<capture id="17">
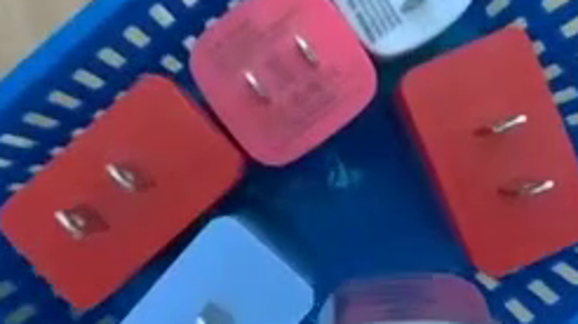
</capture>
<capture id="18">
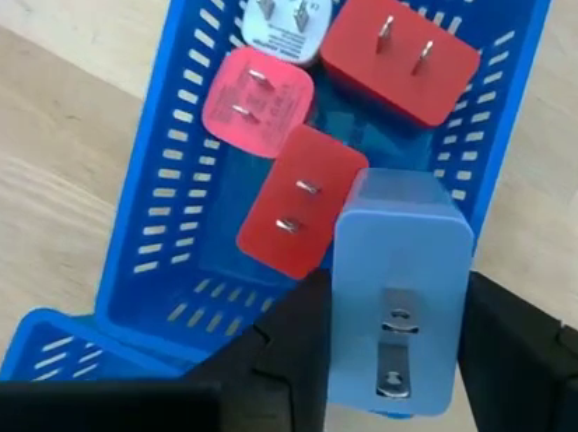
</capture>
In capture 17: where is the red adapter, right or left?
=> Left.
